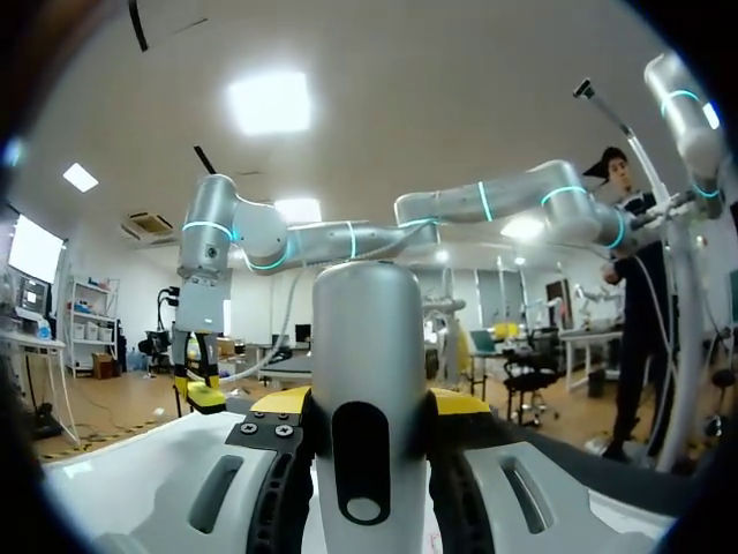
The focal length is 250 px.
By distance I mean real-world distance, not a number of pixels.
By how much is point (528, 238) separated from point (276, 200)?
183.74 inches

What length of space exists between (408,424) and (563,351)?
4481mm

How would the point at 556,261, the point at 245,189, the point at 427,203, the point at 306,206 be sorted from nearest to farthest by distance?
the point at 427,203, the point at 245,189, the point at 306,206, the point at 556,261

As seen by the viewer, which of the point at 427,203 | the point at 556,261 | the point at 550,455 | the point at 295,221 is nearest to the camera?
the point at 550,455

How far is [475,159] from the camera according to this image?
220.8 cm

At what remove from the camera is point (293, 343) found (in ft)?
15.348

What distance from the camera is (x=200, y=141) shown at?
1569mm

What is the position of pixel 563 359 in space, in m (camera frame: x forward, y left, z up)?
(3.054, -3.155, -1.238)

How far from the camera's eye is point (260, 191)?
259.5cm

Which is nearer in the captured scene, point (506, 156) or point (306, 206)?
point (506, 156)

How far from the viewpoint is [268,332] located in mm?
4674

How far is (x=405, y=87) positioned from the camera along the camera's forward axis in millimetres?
1399

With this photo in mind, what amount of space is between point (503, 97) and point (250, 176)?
2637 millimetres

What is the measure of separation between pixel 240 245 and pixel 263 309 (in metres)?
4.889

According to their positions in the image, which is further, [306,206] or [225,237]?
[306,206]

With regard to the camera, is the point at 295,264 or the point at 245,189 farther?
the point at 245,189

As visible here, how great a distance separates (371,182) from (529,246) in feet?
13.302

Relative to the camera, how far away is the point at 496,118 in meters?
1.601

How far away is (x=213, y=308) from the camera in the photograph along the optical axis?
1.062 feet

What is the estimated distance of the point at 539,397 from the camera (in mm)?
2098

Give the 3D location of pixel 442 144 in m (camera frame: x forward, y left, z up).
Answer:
(2.041, -0.659, 1.377)

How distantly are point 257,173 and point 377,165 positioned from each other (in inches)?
52.29

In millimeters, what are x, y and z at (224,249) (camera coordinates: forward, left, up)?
(354, 254, 60)
